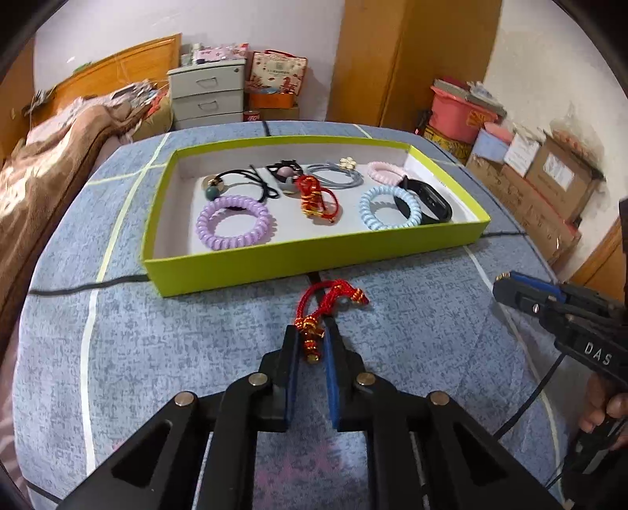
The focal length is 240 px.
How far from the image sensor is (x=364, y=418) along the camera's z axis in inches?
2.50

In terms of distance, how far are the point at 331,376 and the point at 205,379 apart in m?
0.067

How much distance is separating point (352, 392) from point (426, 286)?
0.376ft

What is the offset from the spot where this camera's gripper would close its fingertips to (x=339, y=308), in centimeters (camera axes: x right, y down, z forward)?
(1.8, -1.2, 1.0)

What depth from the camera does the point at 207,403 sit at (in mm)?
68

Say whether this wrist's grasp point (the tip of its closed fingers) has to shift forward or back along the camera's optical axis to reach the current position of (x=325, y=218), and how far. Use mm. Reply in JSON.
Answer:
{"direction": "forward", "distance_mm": 48}

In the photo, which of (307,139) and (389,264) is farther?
(307,139)

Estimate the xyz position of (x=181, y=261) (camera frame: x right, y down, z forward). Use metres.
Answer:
(-0.064, -0.005, 0.109)

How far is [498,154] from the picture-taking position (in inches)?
26.30

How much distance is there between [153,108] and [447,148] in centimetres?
139.4

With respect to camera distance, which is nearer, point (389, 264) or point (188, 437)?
point (188, 437)

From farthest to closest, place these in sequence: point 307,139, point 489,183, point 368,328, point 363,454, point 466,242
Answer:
point 489,183, point 307,139, point 466,242, point 368,328, point 363,454

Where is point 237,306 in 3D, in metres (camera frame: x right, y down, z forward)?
(-0.042, 0.021, 0.133)

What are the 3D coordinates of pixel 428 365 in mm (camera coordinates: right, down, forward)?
(70, 56, 123)

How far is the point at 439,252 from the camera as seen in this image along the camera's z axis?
0.185 metres

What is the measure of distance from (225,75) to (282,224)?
1.198 metres

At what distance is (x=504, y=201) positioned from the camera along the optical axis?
1.699 feet

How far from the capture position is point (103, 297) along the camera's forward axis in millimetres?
118

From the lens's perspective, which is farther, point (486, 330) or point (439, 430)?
point (486, 330)

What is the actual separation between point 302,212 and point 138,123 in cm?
101.1

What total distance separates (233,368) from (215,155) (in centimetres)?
19.6

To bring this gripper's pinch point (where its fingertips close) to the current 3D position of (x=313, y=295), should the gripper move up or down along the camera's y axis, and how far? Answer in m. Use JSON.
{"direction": "up", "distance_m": 0.020}

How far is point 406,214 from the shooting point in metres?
0.203

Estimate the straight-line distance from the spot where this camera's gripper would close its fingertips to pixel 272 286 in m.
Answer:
0.037

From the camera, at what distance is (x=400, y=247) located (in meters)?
0.160

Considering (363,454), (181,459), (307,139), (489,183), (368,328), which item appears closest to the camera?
(181,459)

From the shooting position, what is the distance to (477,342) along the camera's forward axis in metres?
0.135
